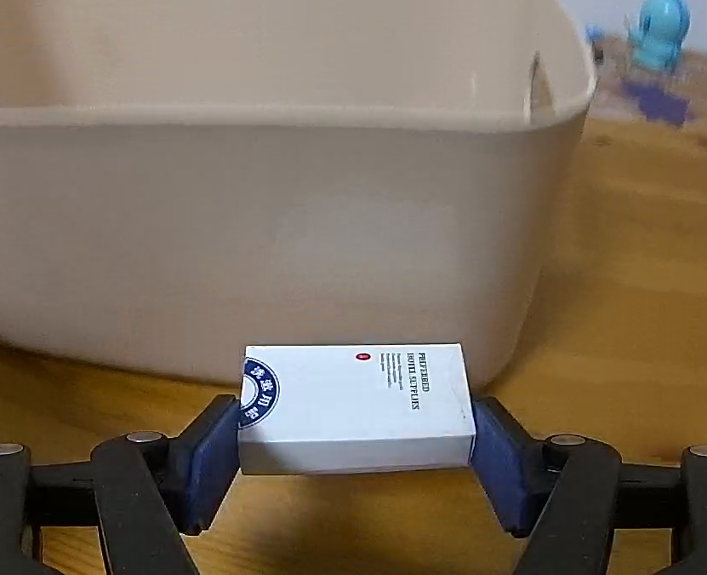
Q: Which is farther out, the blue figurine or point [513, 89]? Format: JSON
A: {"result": "blue figurine"}
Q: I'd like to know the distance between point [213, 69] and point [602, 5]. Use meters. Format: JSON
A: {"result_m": 0.396}
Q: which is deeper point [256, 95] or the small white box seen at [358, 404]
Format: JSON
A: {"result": "point [256, 95]"}
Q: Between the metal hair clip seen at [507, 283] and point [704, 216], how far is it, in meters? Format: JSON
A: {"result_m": null}
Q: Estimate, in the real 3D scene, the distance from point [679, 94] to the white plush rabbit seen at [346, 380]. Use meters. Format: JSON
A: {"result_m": null}
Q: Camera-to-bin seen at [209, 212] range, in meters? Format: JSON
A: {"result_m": 0.162}
